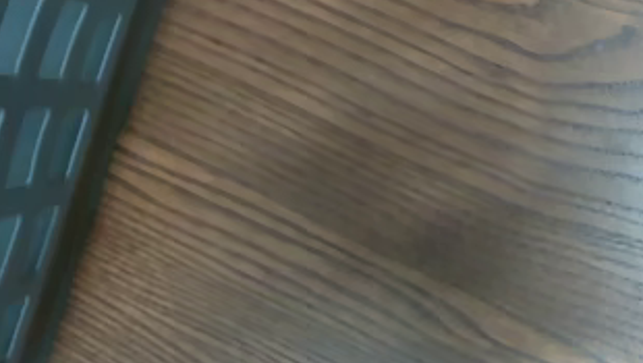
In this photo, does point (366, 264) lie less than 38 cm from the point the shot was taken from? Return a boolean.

True

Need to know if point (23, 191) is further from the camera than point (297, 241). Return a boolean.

False

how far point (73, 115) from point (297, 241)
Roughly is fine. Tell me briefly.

The distance from point (73, 115) to point (297, 241) is 10 cm.

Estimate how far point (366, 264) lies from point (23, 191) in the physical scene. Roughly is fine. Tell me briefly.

The estimated distance from point (366, 264) to point (23, 191) is 12 cm.

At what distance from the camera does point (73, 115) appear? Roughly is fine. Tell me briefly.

Relative to the camera, point (73, 115) sits at a depth of 26 cm.

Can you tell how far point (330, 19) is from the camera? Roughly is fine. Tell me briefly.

Measured from the camera, point (330, 19) is 28 cm away.

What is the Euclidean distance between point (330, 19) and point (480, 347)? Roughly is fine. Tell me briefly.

Taking depth into account, point (330, 19) and point (480, 347) are 15 cm apart.

